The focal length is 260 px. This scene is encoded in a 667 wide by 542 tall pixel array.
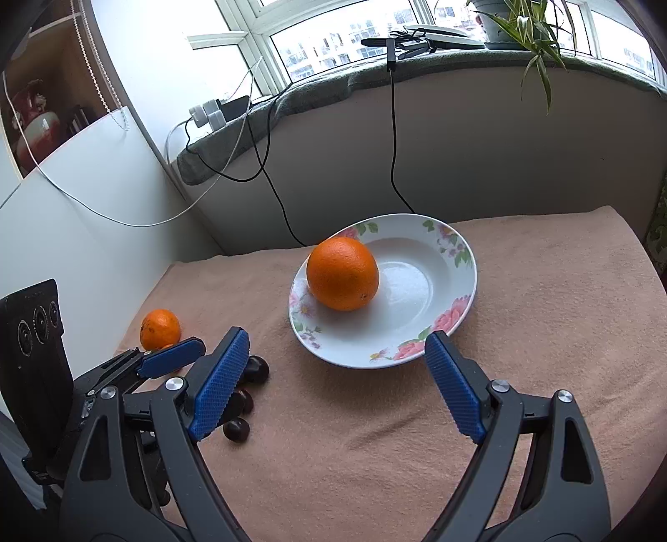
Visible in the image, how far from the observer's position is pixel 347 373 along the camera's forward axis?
0.206 metres

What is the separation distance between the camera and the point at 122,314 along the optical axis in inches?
14.80

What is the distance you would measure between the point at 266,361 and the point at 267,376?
0.020m

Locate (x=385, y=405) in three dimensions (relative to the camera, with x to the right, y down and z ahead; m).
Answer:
(0.039, 0.110, 0.173)

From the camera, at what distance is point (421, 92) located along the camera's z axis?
29.2cm

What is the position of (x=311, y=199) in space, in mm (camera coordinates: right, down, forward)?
(-44, -118, 462)

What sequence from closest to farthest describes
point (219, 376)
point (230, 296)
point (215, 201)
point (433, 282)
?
point (219, 376), point (433, 282), point (230, 296), point (215, 201)

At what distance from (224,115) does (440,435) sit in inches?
23.15

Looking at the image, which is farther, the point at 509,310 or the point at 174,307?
the point at 174,307

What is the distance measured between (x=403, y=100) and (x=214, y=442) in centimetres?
47.9

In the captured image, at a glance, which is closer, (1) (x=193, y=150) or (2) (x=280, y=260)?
(2) (x=280, y=260)

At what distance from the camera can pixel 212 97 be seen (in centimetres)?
60.0

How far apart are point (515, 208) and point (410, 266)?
293 mm

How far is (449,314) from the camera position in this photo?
0.183m

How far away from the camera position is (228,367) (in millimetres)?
86

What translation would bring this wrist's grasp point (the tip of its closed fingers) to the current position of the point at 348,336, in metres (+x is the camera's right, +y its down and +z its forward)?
(0.011, 0.028, 0.091)

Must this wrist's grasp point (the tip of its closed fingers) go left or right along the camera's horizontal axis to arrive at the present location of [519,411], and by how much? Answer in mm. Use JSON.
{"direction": "right", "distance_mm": 55}

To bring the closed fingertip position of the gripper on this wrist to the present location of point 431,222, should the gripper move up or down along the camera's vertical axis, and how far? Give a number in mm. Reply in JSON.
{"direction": "up", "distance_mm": 79}

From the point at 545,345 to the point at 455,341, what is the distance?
82 mm

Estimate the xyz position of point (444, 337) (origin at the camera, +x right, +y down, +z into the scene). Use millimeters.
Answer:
(48, 33, 103)

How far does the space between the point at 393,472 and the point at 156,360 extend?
188 mm

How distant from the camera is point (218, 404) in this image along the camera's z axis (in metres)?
0.072

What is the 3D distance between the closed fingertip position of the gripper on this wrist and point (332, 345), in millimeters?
84

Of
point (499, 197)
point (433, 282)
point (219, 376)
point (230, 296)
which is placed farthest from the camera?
point (499, 197)

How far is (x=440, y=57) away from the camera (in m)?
0.248

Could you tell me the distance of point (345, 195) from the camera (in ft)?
1.447

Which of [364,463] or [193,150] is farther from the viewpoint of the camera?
[193,150]
